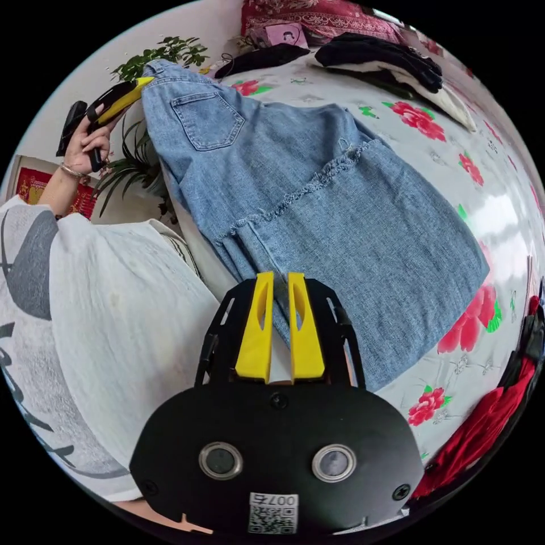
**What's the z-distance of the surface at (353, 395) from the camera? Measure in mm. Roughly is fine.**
The surface at (353, 395) sits about 43 mm away.

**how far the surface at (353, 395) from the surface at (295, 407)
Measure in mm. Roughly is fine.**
roughly 21 mm

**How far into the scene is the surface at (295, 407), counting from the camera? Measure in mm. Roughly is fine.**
42 mm from the camera.

